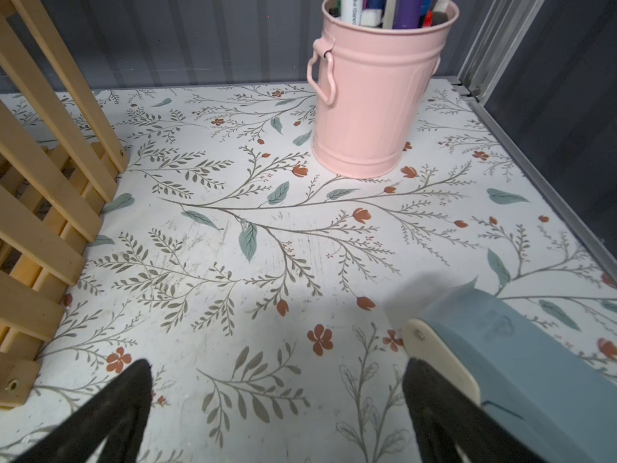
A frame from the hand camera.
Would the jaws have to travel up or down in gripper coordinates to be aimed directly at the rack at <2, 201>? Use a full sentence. In the tool frame, pointing straight at the rack at <2, 201> requires the gripper to move up.
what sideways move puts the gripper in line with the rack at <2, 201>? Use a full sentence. To be in line with the rack at <2, 201>, the fingertips should slide 15.7 cm left.
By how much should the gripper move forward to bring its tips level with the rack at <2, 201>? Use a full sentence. The forward distance from the fingertips along the approach axis to the rack at <2, 201> is 7.1 cm.
